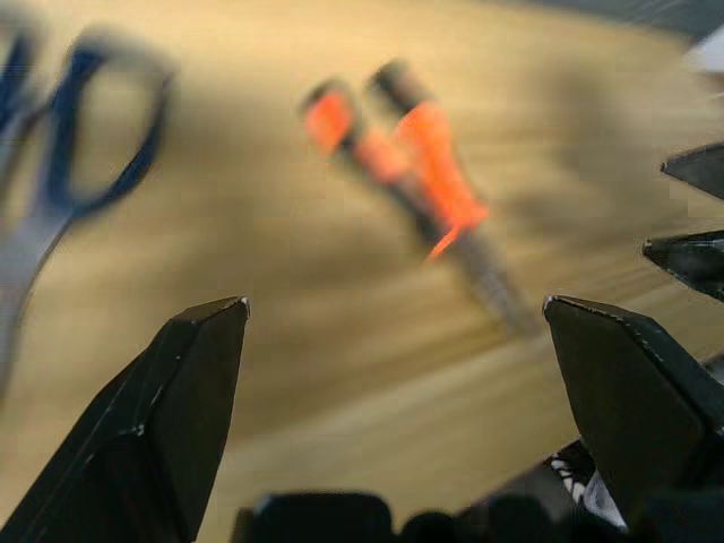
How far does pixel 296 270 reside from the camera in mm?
187

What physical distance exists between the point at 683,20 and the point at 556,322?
1.618 feet

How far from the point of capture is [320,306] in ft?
0.609

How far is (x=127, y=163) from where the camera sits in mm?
172

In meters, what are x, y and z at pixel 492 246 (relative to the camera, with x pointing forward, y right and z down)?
(0.238, 0.071, -0.015)

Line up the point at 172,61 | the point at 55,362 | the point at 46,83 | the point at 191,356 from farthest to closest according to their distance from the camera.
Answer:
the point at 172,61
the point at 46,83
the point at 55,362
the point at 191,356

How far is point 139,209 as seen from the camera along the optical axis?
0.551 feet

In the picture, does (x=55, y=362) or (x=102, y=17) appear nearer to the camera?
(x=55, y=362)

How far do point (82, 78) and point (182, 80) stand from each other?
0.038 metres

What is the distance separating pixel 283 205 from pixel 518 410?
0.145 meters

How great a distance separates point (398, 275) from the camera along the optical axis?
0.681 ft

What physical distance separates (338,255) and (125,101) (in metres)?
0.108

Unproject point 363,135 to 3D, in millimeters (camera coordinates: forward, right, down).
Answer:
(225, 2, -71)

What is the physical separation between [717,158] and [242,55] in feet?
0.702

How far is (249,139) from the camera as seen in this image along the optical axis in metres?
0.198

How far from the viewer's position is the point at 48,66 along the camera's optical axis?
0.559ft

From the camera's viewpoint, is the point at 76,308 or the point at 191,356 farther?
the point at 76,308

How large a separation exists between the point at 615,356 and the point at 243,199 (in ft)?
0.496

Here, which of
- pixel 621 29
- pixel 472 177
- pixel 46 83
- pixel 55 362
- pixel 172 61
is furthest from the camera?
pixel 621 29

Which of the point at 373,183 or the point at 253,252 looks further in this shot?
the point at 373,183

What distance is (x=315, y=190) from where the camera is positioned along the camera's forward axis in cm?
20.3

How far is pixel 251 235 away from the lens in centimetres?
18.3

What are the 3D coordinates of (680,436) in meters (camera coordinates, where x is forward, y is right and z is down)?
(0.064, 0.047, 0.024)
